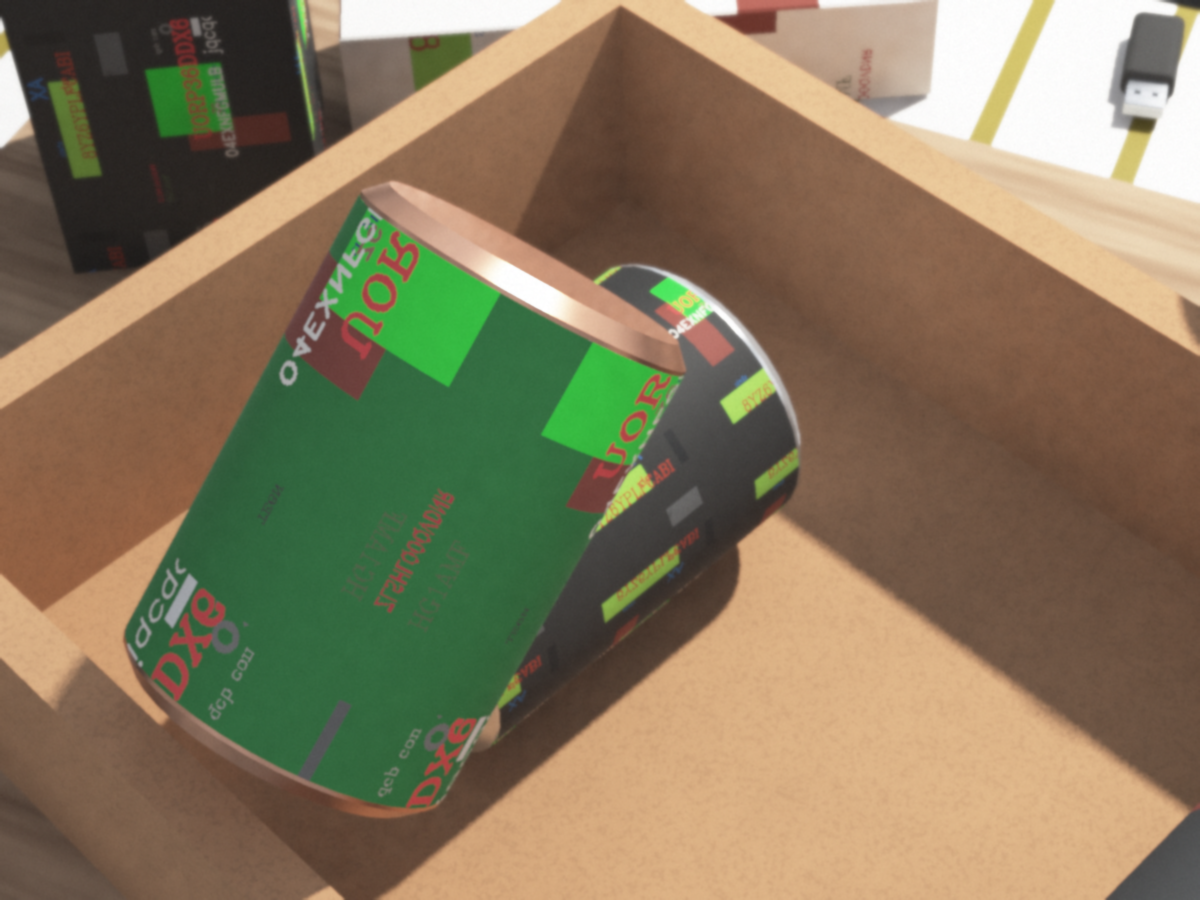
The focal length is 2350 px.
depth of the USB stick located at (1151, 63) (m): 0.72
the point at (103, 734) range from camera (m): 0.49
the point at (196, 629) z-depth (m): 0.45
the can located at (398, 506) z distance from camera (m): 0.44
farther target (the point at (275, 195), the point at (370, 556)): point at (275, 195)
